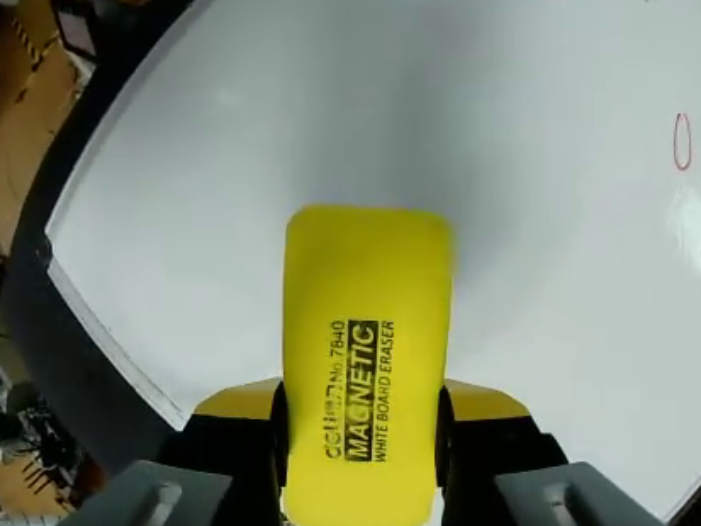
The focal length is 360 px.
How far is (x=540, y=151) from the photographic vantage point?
0.536ft

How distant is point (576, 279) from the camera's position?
16.6 centimetres

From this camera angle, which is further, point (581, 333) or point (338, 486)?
point (581, 333)

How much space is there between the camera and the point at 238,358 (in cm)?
19.0

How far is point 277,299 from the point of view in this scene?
0.184m

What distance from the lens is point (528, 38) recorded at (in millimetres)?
158

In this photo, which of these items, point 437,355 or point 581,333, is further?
point 581,333

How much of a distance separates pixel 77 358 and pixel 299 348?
0.233m

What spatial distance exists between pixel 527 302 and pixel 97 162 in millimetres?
281

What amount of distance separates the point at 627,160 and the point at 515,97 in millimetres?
80

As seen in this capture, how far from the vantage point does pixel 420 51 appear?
0.166 metres

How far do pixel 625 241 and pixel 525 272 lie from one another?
6.9 centimetres

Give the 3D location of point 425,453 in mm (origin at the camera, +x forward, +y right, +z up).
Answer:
(91, 21, -55)

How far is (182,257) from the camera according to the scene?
0.622 ft

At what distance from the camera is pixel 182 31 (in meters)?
0.181

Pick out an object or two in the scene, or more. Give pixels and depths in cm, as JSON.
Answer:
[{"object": "eraser", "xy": [367, 358], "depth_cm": 9.2}]

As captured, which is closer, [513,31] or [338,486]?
[338,486]

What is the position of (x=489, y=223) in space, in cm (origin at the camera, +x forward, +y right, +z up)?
(17.0, 7.0, 1.9)
